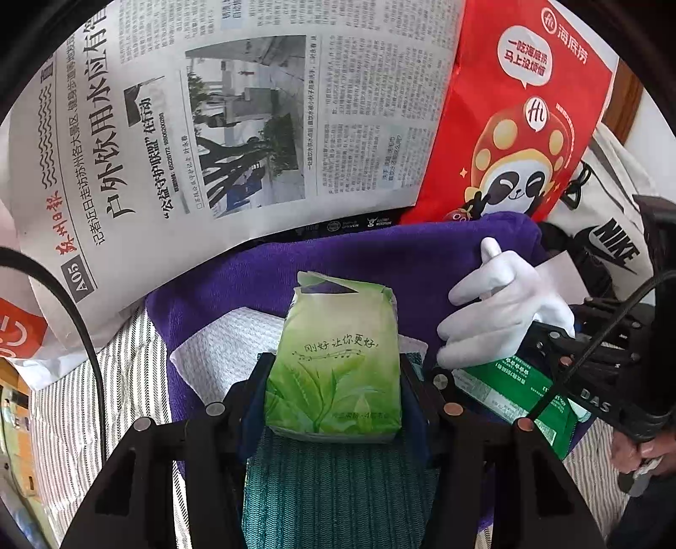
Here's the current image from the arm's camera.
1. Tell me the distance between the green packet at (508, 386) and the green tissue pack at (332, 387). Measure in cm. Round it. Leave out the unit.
13
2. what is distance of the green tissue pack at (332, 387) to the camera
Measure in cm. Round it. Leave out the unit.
9
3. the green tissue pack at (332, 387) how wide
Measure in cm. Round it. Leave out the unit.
5
